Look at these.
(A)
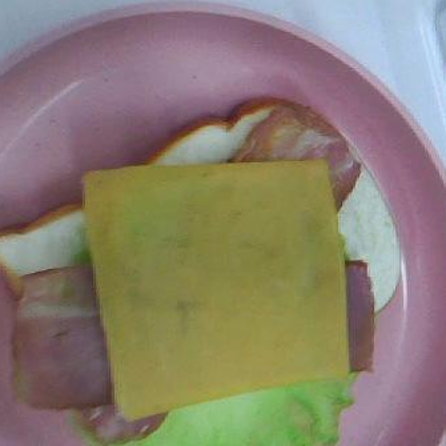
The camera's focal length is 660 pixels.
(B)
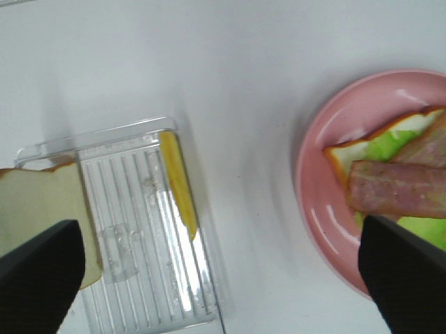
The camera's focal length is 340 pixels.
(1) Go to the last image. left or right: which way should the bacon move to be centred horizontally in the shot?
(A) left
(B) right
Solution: (A) left
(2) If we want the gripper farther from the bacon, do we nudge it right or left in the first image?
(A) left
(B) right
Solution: (A) left
